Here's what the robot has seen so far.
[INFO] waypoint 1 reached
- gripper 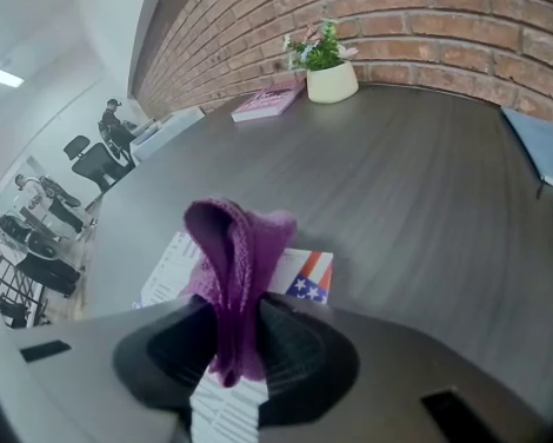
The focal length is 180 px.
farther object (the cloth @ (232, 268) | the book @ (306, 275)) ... The book
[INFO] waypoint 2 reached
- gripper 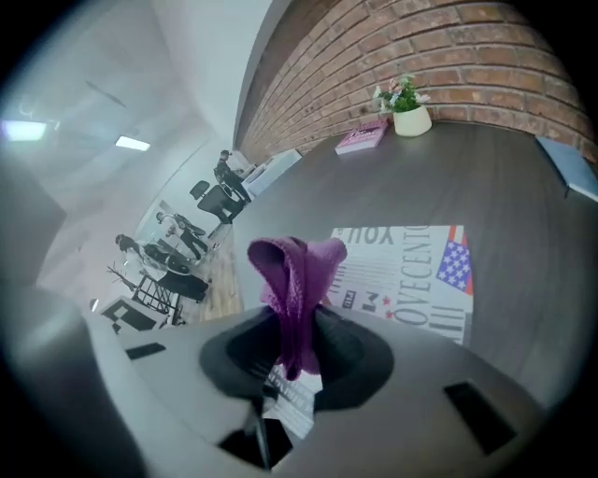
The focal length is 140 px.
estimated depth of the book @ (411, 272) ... 115 millimetres
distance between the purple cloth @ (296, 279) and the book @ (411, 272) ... 116 millimetres
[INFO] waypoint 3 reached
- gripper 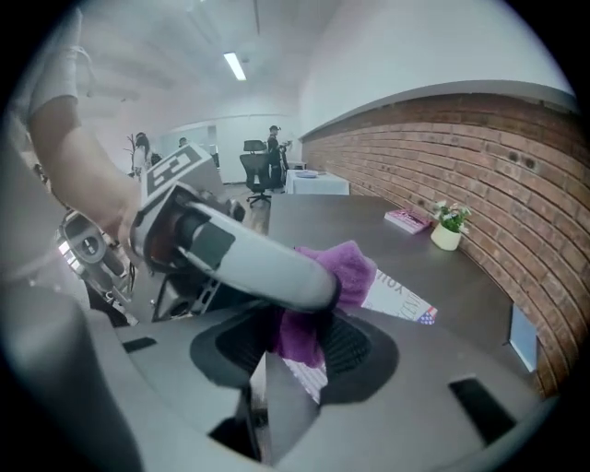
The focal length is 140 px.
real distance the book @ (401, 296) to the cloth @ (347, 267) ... 239 millimetres
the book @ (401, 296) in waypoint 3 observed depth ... 214 millimetres
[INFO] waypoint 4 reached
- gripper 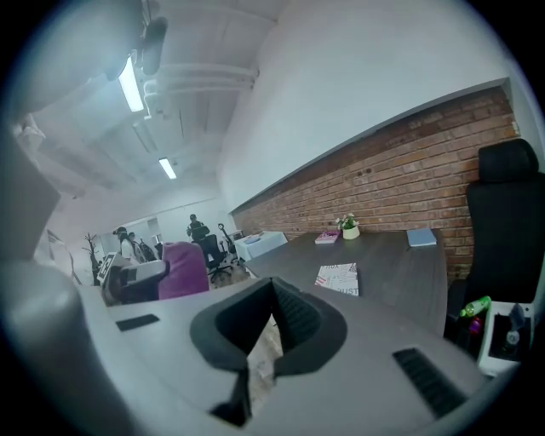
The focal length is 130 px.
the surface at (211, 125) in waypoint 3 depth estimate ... 3158 millimetres
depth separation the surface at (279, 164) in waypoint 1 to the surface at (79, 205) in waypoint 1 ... 2126 millimetres
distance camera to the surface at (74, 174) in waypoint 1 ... 2130 millimetres
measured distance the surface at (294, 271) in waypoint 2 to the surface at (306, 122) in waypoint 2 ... 1120 millimetres
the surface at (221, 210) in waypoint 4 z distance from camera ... 4409 millimetres
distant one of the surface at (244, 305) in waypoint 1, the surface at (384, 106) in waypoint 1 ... The surface at (384, 106) in waypoint 1
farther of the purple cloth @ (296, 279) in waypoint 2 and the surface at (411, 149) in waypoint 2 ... The surface at (411, 149) in waypoint 2
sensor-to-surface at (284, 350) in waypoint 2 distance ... 87 millimetres
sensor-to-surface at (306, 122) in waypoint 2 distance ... 842 millimetres
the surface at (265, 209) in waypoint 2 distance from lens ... 554 millimetres
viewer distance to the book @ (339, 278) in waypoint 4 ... 459 millimetres
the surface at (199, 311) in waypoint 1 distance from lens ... 78 millimetres
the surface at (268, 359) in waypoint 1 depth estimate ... 87 millimetres
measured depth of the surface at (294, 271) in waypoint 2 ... 92 millimetres
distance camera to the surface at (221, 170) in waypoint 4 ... 3625 millimetres
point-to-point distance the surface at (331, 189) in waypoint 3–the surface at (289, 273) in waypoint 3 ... 1431 millimetres
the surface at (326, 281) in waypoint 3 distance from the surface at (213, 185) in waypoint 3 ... 131 millimetres
